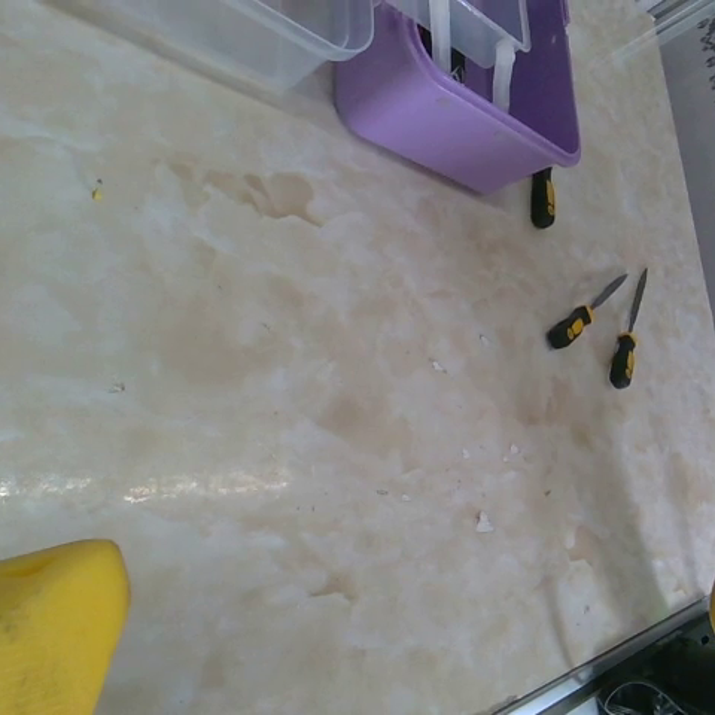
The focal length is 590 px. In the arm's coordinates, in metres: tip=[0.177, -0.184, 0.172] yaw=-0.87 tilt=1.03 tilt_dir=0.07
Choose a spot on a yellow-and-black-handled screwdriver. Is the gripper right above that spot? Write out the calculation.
Yellow-and-black-handled screwdriver: pixel (623, 364)
Where the gripper would land: (94, 558)
Offset right in the image ≈ 0.375 m
Offset up in the image ≈ 0.152 m
Image right, in the arm's axes = (cos(yaw), sin(yaw)) = (cos(-0.87), sin(-0.87)) = (0.645, -0.764)
Image up, in the arm's axes = (-sin(yaw), cos(yaw)) = (0.764, 0.645)
Move = offset right × image right + offset up × image up = 0.375 × (0.645, -0.764) + 0.152 × (0.764, 0.645) = (0.358, -0.188) m
New position = tip + move = (0.177, -0.184) + (0.358, -0.188) = (0.535, -0.372) m
Length of the move = √(0.358² + (-0.188)²) = 0.404 m
Lined up (within 0.02 m)? 0.404 ≥ 0.02, so no
